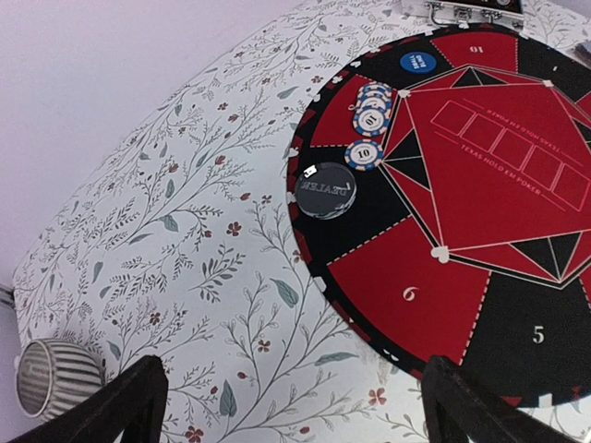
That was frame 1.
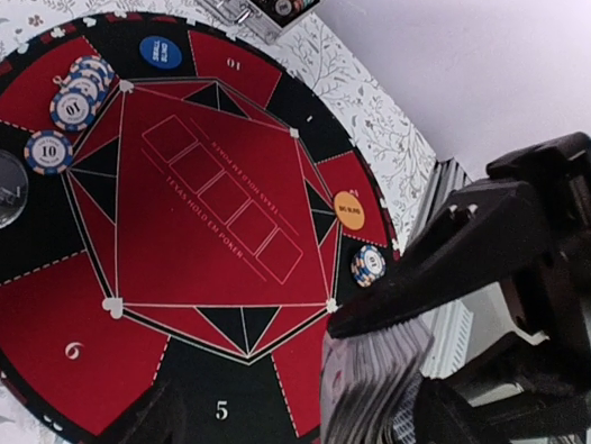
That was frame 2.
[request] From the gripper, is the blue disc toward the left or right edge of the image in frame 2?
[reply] Left.
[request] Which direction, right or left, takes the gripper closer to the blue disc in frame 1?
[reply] Right.
